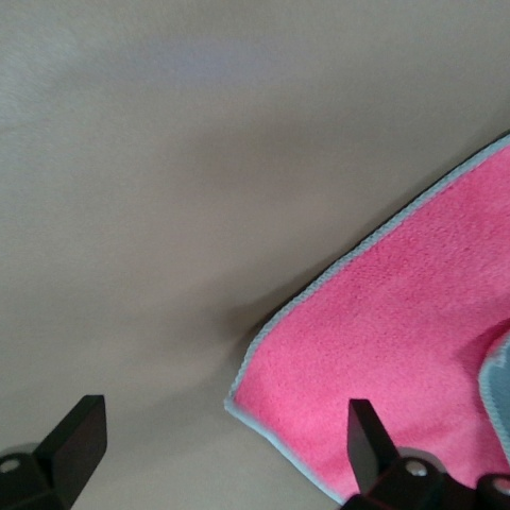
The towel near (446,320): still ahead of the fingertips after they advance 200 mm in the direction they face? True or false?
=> false
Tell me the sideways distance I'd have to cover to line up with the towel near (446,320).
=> 0.117 m to the right
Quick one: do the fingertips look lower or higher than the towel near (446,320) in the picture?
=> lower
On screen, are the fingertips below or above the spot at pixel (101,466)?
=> above
